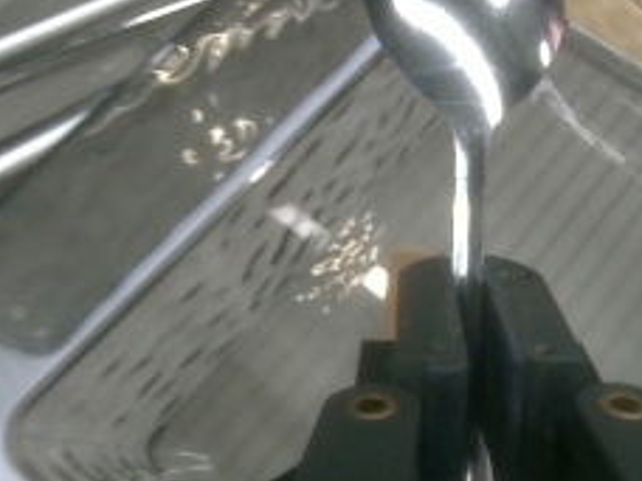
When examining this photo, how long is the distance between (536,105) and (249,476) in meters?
0.190

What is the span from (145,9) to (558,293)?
9.05 inches

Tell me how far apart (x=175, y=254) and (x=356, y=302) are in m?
0.085

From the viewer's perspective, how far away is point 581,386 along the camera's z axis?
0.070 meters

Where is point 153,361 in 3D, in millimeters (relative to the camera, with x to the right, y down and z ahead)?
(-51, 38, 198)

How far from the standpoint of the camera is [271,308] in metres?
0.241

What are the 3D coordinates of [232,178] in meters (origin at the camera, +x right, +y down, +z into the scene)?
(-0.036, -0.026, 0.264)

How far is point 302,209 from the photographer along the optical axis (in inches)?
8.39

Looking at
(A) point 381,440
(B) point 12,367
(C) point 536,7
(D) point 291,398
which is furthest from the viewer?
(B) point 12,367

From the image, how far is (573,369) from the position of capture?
0.070 metres

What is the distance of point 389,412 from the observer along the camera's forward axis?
0.219 ft

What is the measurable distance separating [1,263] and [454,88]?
0.540 feet

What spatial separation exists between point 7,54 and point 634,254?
0.947ft

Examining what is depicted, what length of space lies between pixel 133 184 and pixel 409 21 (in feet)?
0.511

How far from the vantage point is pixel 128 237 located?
240 millimetres

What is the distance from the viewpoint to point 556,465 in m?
0.070

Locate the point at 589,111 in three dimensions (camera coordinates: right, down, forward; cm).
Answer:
(11.6, -5.6, 25.3)

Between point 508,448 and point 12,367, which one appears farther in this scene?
point 12,367

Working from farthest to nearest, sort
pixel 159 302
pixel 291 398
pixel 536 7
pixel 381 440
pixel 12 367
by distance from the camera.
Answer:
pixel 12 367
pixel 291 398
pixel 159 302
pixel 536 7
pixel 381 440

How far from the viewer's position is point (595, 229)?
233 millimetres

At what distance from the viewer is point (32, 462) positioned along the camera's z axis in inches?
6.20

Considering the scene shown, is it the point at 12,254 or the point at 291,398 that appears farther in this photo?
the point at 291,398

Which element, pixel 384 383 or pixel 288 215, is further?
pixel 288 215
